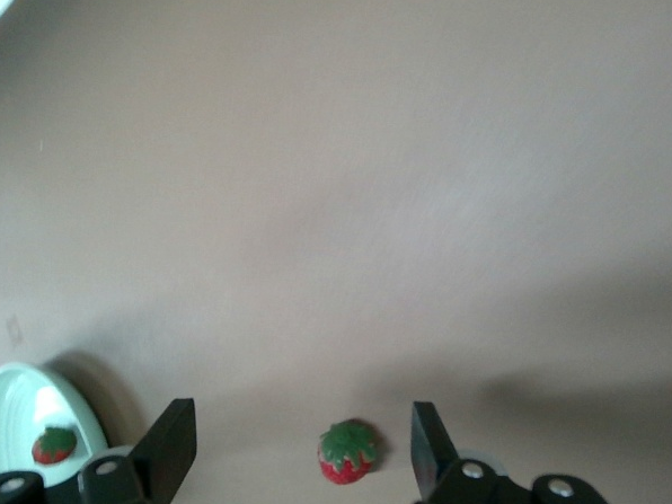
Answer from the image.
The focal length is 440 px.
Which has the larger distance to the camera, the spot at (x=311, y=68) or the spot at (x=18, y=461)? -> the spot at (x=18, y=461)
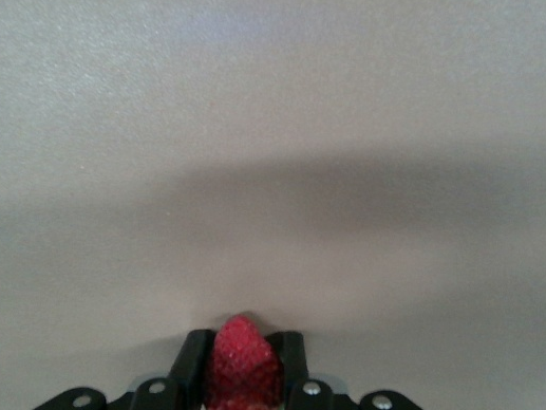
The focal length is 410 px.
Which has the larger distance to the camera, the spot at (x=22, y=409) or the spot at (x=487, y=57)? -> the spot at (x=22, y=409)
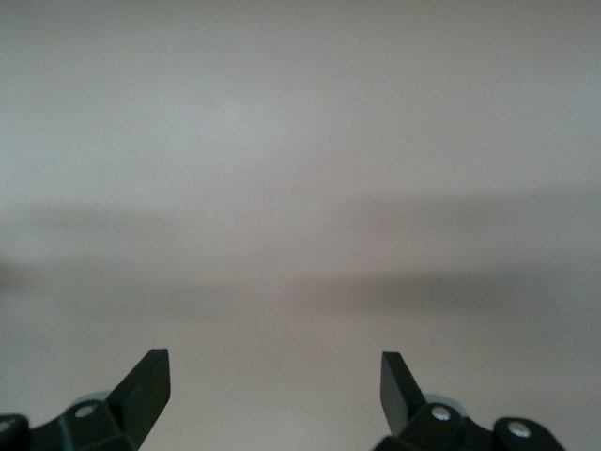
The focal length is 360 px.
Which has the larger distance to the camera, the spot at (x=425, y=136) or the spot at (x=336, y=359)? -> the spot at (x=336, y=359)
